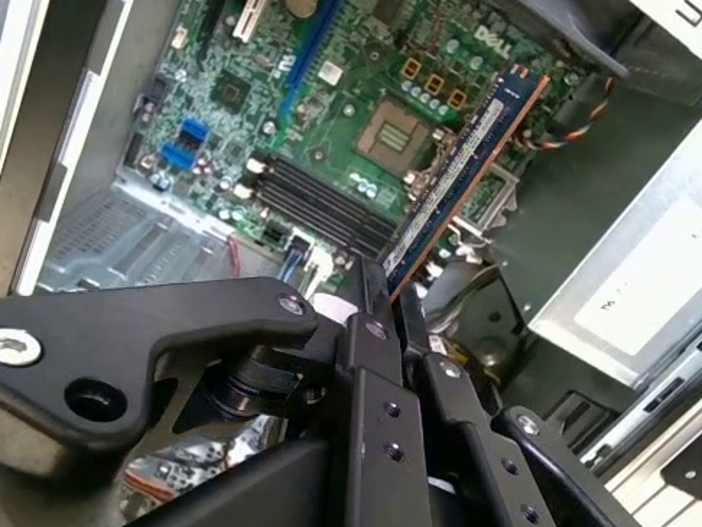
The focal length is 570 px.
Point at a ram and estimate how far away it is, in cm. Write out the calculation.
Position in the image: (462, 160)
Edges: (386, 271), (530, 69)
Size in pixels = √((530 - 386)² + (271 - 69)²) = 248 px
Actual size ≈ 5.9 cm
Distance from the camera = focal length × actual size / size in pixels = 570 × 5.9 / 248 = 13.6 cm
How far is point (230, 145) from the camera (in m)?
0.40
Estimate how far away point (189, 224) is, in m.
0.44
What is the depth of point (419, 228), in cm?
14.4
